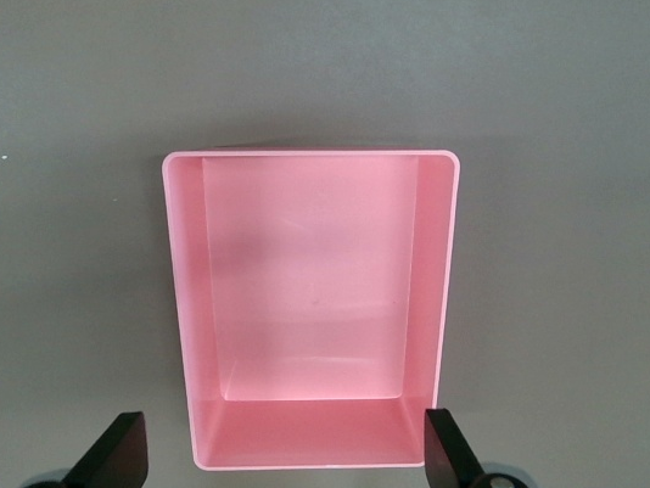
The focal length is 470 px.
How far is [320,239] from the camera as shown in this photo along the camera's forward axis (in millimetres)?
503

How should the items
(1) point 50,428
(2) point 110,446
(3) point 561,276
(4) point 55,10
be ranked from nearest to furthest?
1. (2) point 110,446
2. (4) point 55,10
3. (3) point 561,276
4. (1) point 50,428

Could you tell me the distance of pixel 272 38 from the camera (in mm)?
438

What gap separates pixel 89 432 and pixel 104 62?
43.2cm

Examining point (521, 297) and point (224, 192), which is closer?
point (224, 192)

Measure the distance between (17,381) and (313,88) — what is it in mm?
478

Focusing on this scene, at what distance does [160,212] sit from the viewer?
486 millimetres

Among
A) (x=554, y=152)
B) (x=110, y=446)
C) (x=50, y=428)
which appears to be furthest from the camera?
(x=50, y=428)

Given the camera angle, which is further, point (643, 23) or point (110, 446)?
point (643, 23)

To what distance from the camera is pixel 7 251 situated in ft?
1.618

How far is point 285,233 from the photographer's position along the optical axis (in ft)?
1.639

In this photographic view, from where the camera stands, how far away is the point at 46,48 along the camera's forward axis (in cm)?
43.3

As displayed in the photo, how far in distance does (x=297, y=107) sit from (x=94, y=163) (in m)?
0.212

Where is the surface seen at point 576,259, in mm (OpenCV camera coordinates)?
(276, 17, 520)

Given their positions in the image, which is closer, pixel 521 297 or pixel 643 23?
pixel 643 23

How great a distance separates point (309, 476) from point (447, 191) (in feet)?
1.366

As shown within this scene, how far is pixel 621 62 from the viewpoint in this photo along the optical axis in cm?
45.6

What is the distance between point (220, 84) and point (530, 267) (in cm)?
37.8

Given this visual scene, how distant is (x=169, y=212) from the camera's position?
0.390 meters

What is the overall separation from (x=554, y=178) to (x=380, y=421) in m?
0.326

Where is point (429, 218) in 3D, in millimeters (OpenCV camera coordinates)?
(100, -25, 454)

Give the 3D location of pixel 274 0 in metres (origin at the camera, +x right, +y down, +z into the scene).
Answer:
(-0.046, -0.223, 0.428)

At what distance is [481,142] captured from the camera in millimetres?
476
